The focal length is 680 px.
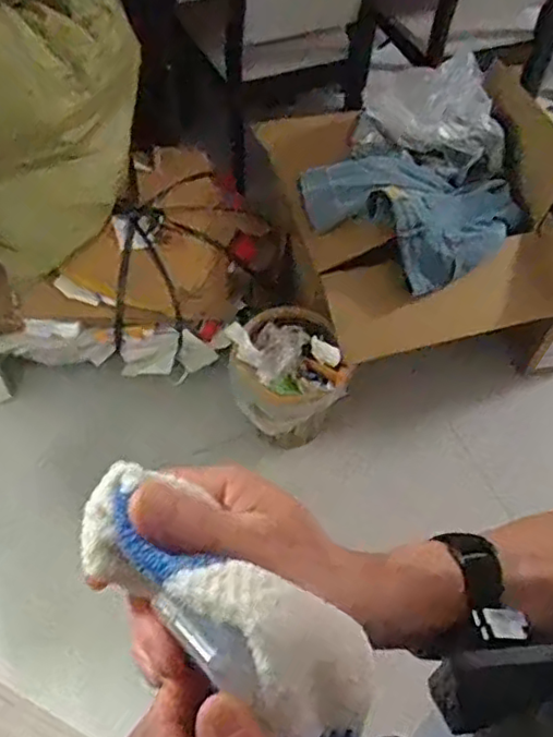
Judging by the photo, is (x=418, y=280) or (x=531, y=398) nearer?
(x=418, y=280)

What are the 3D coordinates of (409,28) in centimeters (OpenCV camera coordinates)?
(40.1, -102.5, 199.4)

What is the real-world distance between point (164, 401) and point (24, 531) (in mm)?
507

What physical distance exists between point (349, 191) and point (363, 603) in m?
1.275

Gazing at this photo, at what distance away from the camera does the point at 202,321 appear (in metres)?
1.634

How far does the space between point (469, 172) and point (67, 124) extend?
35.57 inches

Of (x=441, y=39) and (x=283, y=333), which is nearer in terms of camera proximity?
(x=283, y=333)

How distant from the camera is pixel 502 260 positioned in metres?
1.507

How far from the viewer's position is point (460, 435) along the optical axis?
1.810 meters

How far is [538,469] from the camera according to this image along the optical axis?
6.161ft

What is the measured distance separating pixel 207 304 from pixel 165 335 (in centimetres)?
12.7

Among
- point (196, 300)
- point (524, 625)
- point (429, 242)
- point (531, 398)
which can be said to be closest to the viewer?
point (524, 625)

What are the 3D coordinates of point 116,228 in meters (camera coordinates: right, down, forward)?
(-0.368, -0.324, 1.571)

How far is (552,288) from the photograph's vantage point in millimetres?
1567

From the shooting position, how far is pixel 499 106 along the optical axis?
1608 millimetres

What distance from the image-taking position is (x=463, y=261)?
1.503 meters

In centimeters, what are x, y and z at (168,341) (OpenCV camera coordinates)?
(-26.0, -6.6, 165.4)

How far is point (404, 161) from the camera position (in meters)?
1.510

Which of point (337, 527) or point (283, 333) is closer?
point (283, 333)

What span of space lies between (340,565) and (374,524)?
1.616 metres

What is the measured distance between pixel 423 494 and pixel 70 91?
1302 millimetres

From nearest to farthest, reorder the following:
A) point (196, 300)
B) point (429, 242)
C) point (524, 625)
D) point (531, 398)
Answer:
point (524, 625) → point (429, 242) → point (196, 300) → point (531, 398)

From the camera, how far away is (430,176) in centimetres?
153.3
